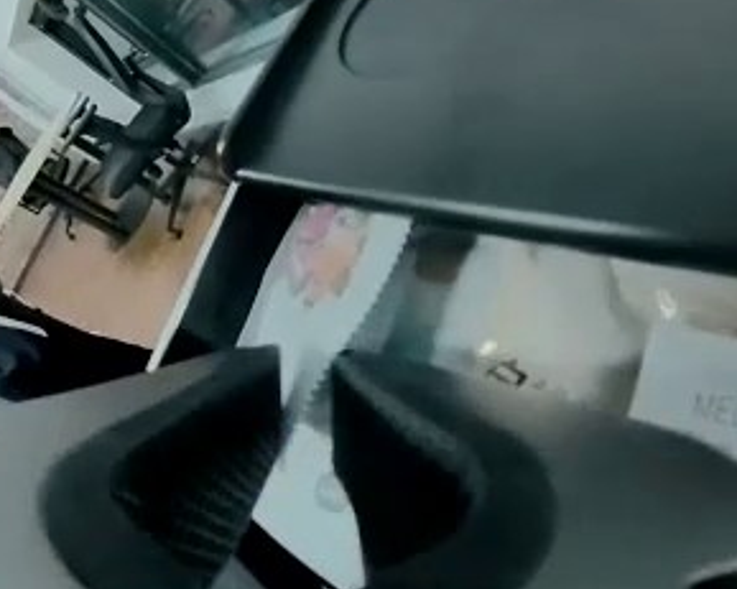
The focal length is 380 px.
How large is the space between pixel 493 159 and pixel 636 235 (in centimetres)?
3.6

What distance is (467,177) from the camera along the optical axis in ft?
0.297

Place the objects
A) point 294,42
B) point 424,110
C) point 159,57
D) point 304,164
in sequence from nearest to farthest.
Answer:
point 424,110
point 304,164
point 294,42
point 159,57

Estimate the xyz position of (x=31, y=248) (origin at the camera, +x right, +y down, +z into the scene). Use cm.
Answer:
(-298.9, -18.7, 269.1)

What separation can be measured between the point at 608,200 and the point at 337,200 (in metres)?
0.073

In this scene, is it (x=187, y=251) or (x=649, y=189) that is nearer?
(x=649, y=189)

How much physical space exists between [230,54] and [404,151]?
2.311 metres

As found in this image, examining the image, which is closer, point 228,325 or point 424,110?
point 424,110

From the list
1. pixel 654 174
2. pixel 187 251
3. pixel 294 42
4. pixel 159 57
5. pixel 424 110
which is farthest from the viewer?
pixel 159 57

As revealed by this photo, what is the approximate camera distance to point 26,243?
2.645 metres

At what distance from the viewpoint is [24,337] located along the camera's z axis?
16.06 inches

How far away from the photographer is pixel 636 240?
69mm

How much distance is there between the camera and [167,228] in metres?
1.632

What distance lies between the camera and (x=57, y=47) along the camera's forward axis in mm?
1759

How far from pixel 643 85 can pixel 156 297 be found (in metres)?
1.744

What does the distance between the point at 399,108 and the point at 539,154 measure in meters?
0.048

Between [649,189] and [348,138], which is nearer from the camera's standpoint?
[649,189]

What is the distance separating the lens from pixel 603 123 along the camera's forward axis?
0.075 meters

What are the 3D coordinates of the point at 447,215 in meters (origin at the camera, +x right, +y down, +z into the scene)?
(0.019, -0.018, 0.093)

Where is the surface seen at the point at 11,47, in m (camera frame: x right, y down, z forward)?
(-2.447, -1.496, 1.524)

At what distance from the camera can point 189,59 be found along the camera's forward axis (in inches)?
75.19

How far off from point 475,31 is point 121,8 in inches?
97.75

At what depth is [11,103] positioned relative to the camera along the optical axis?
2.094 meters
